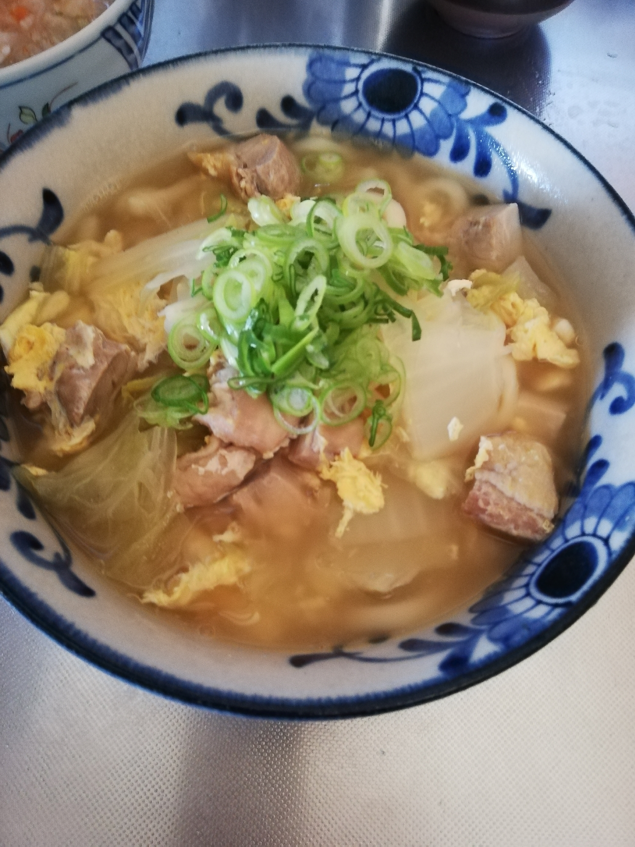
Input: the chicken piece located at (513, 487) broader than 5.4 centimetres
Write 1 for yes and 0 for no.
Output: 0
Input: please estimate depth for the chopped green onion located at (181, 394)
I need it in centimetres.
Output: 25.7 centimetres.
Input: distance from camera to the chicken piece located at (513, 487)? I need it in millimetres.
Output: 247 millimetres.
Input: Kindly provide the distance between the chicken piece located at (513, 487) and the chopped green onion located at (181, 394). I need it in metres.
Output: 0.095 metres.
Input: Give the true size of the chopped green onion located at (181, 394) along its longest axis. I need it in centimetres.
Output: 1.6 centimetres.
